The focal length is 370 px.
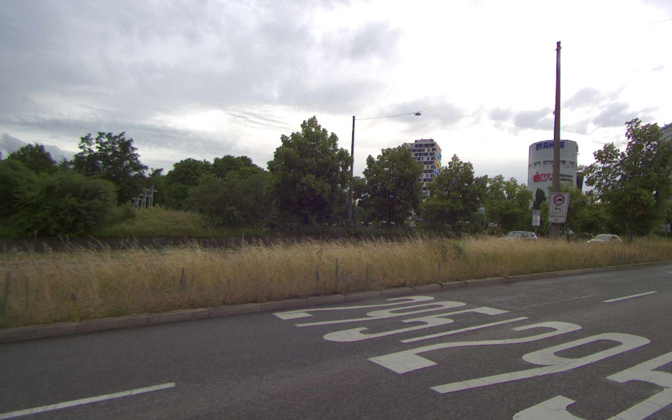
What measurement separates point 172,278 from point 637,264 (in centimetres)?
1956

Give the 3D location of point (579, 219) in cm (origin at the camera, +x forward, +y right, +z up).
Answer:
(6231, 4132, -152)

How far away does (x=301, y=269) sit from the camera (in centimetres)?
937

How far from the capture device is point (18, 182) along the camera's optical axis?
24447 millimetres

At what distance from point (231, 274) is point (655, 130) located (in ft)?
89.1

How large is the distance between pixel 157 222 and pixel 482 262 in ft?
79.7

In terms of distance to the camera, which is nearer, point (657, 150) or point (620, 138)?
point (657, 150)

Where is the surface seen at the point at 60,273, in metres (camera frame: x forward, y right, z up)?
(7.04, -5.08, -1.13)

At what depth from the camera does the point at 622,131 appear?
23.1 meters

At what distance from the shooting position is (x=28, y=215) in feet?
76.5

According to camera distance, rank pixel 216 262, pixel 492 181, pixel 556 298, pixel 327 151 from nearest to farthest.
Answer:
pixel 556 298 → pixel 216 262 → pixel 327 151 → pixel 492 181

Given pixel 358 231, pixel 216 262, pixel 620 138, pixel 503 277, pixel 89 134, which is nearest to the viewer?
pixel 216 262

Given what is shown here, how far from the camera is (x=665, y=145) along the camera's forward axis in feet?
72.7

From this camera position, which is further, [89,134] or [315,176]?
[89,134]

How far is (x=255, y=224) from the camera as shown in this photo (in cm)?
3236

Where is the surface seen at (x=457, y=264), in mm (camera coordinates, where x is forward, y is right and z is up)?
(11414, 3769, -1624)

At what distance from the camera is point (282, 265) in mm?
9718

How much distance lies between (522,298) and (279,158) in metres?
26.4

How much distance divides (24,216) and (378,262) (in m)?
23.5

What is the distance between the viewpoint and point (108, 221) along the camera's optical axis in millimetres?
27955

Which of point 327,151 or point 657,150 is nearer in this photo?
point 657,150

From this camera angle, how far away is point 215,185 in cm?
3917

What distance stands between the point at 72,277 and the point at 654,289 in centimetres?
1339
